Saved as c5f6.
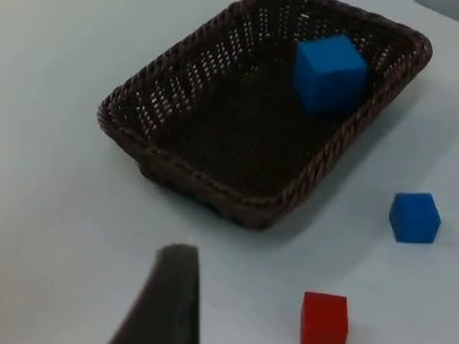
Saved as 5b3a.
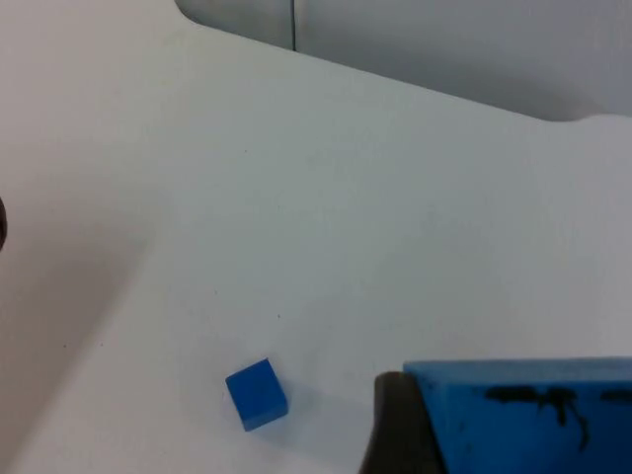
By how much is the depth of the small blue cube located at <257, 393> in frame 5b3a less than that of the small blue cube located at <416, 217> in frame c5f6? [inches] 7.1 inches
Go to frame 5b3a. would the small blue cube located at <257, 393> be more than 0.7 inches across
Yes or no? yes
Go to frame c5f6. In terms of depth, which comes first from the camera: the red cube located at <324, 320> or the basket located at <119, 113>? the red cube
